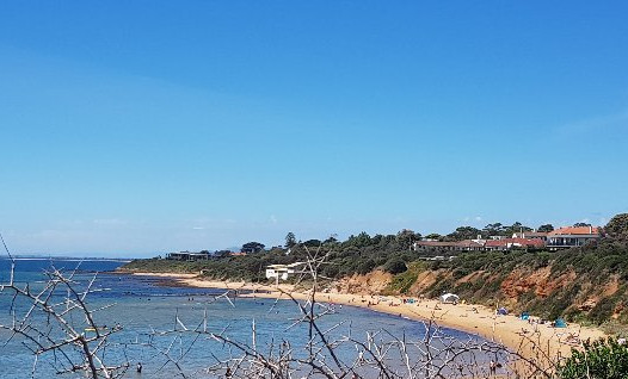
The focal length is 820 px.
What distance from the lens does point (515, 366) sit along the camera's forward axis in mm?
9327

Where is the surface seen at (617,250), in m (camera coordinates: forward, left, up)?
(60.79, -22.63, -4.62)

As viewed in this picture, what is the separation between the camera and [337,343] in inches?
237

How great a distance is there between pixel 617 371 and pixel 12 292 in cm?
949

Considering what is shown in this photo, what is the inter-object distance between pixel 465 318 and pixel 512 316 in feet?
11.2

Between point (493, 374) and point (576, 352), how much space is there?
220 centimetres

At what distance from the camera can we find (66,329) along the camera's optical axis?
10.8 ft

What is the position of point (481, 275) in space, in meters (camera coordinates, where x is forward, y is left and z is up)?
(69.17, -14.22, -7.38)

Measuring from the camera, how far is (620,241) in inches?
3095

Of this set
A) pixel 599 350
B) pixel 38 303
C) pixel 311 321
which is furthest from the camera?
pixel 599 350

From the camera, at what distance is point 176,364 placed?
6314 millimetres

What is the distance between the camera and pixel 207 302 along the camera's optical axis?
19.8ft

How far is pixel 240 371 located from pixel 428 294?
69348 millimetres

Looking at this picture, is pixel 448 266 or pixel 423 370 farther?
pixel 448 266

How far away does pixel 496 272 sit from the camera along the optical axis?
68.5 metres

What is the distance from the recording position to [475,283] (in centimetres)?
6858

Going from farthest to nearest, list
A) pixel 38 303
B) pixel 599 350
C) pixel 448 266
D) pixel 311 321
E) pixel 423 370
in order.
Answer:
pixel 448 266, pixel 599 350, pixel 423 370, pixel 311 321, pixel 38 303

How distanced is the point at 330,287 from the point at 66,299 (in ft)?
6.39

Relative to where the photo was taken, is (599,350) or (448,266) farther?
(448,266)

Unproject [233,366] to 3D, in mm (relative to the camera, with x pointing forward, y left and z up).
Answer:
(5005, 495, -1093)

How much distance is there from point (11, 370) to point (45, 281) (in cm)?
3514

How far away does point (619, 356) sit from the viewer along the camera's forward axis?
11801 millimetres
